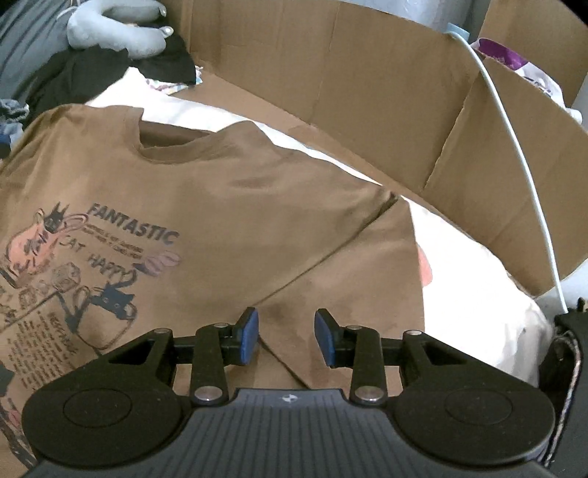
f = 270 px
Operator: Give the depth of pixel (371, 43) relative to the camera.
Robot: about 27 centimetres
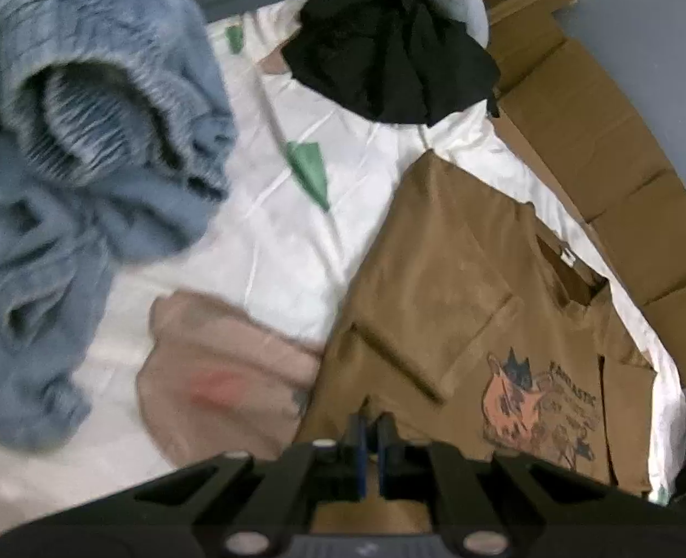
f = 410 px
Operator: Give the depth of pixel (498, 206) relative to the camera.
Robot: about 47 centimetres
